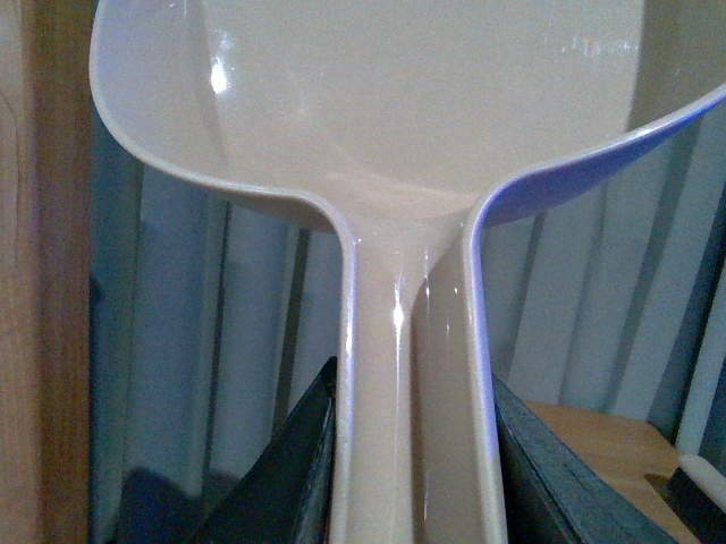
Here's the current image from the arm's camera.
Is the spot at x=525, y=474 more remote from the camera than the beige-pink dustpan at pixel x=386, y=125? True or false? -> False
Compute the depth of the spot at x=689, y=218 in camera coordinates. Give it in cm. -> 69.3 centimeters
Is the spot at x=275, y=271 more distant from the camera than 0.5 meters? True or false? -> True
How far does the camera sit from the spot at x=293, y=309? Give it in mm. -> 777 millimeters
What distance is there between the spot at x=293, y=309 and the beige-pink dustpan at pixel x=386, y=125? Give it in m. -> 0.620 meters
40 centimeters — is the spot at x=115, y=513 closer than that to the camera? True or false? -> False
